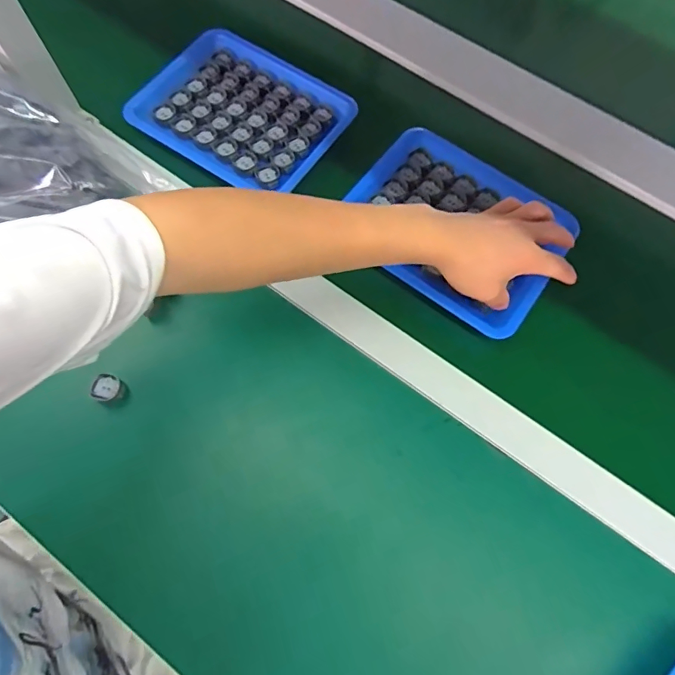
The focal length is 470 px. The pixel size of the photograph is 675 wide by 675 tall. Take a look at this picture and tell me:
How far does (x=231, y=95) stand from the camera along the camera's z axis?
0.552 metres

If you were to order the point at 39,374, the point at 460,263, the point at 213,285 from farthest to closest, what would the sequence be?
the point at 460,263
the point at 213,285
the point at 39,374

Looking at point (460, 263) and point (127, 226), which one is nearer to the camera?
point (127, 226)

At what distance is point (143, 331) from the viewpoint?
448mm

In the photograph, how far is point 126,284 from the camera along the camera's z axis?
286 millimetres

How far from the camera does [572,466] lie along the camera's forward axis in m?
0.417

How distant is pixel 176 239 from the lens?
31.3cm

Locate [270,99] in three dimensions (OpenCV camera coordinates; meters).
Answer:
(-0.078, -0.279, 0.551)

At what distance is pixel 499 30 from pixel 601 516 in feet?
2.932

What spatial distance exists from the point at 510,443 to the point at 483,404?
1.62 inches

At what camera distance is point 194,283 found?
0.337 m

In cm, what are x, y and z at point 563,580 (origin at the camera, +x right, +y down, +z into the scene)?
(19.0, 20.5, 39.7)

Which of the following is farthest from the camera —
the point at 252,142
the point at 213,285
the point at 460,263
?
the point at 252,142

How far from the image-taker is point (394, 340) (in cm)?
46.2

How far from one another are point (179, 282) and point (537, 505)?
0.355m

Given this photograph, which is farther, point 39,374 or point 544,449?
point 544,449

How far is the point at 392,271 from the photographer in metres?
0.472

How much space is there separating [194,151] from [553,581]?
1.808 feet

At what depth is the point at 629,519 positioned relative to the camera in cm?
39.9

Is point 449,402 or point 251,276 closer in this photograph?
point 251,276

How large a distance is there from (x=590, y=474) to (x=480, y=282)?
0.197 m

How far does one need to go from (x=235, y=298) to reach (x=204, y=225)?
0.147 m

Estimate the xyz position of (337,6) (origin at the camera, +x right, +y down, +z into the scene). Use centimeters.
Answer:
(0.0, -45.0, 64.1)
